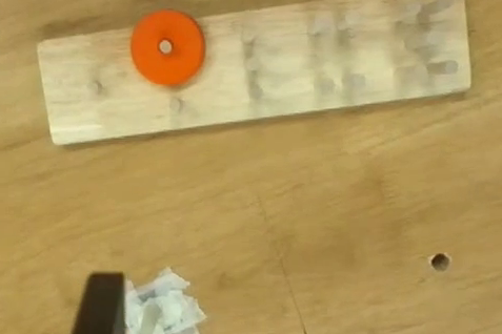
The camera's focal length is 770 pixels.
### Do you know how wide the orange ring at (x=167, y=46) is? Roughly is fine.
Approximately 0.04 meters.

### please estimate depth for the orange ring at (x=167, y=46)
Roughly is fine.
Approximately 0.39 meters.

